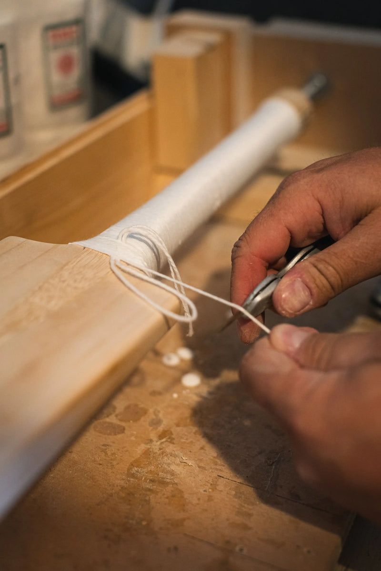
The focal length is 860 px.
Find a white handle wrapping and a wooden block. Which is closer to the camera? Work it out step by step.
White handle wrapping: at (205, 183), depth ≈ 67.8 cm
Wooden block: at (189, 97), depth ≈ 82.1 cm
Depths: 67.8 < 82.1
Answer: white handle wrapping
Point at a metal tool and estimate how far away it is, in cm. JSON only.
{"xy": [274, 279], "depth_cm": 56.3}
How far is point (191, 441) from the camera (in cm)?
60.1
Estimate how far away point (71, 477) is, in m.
0.574
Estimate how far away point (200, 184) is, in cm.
67.2
